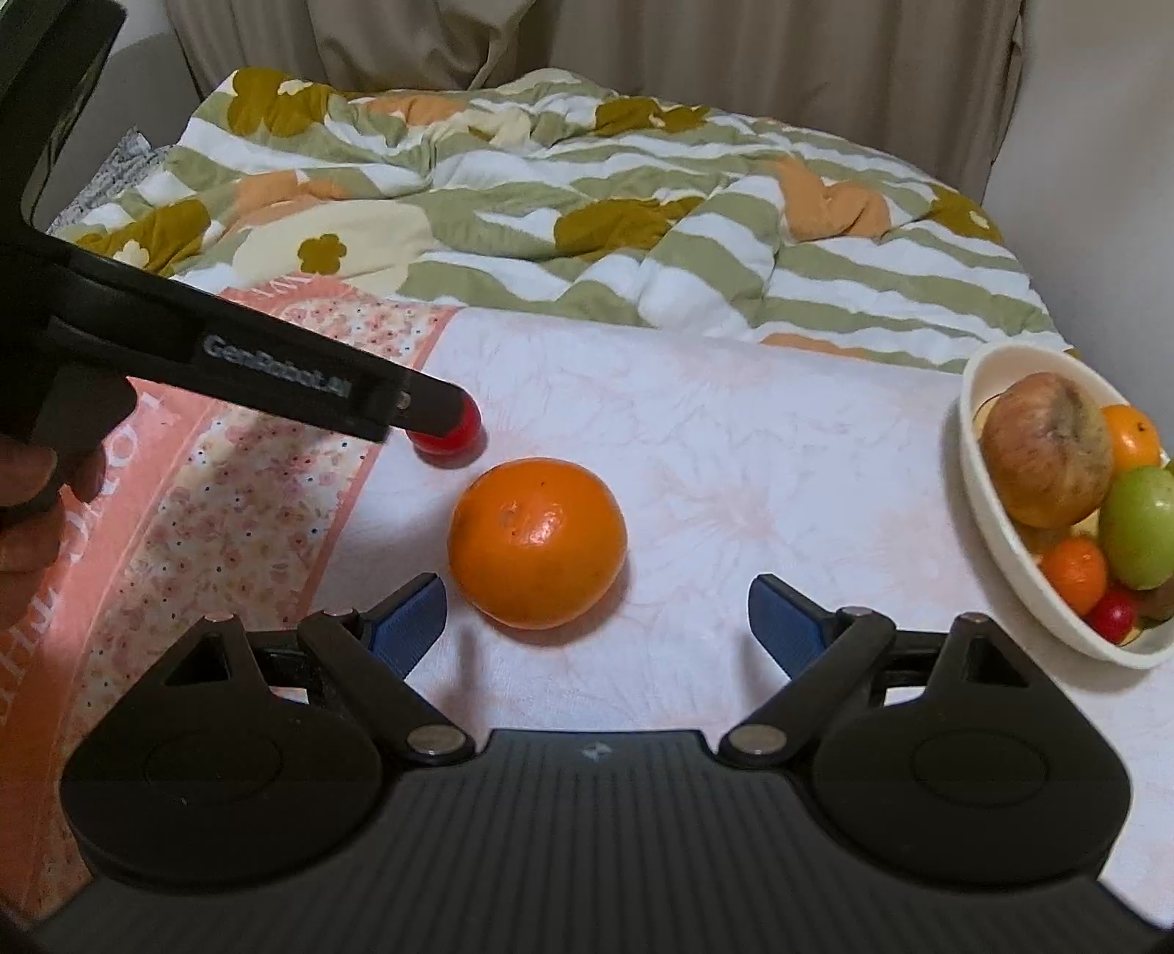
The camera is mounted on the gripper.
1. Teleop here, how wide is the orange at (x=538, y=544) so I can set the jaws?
5.8 centimeters
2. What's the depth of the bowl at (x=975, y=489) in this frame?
19.2 centimeters
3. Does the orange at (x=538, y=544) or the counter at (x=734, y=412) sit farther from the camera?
the counter
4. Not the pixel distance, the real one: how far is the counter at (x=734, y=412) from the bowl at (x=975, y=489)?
11.7 centimeters
